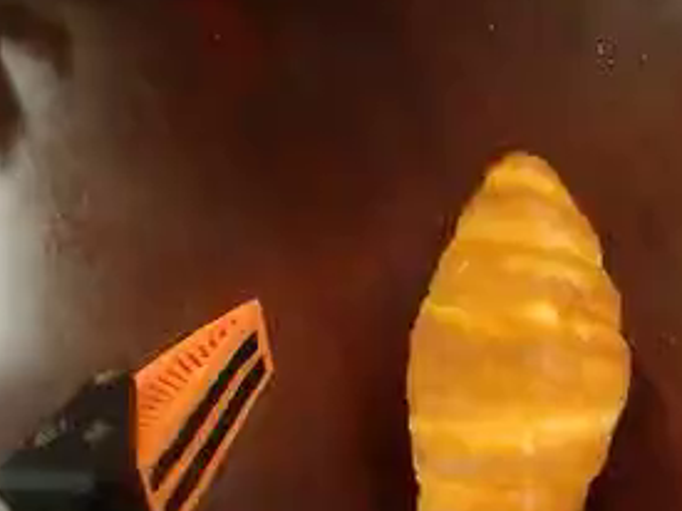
<question>What's the depth of pixel <43, 33> in this frame in inches? A rough figure will do. Answer in JSON.</question>
<answer>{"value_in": 12}</answer>
<question>Is pixel <670, 234> further back in the scene than pixel <93, 83>? Answer in JSON.</question>
<answer>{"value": false}</answer>
<question>How far does pixel <311, 405> sit from pixel <323, 189> in inches? A rough figure will do. Answer in JSON.</question>
<answer>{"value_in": 3}</answer>
<question>What is the distance between the camera and pixel <311, 405> in inches? A rough figure will do. Answer in JSON.</question>
<answer>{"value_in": 9}</answer>
<question>Is the separation between pixel <412, 70> and the camera under 17 inches? Answer in JSON.</question>
<answer>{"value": true}</answer>
<question>From this vantage point, how far off is pixel <288, 311> in inches? A rough figure will do. Answer in JSON.</question>
<answer>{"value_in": 9}</answer>
<question>Tell me how far into the scene pixel <323, 189> sits, measured from the camera. Report lengths in inches. A rough figure will do. Answer in JSON.</question>
<answer>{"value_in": 10}</answer>
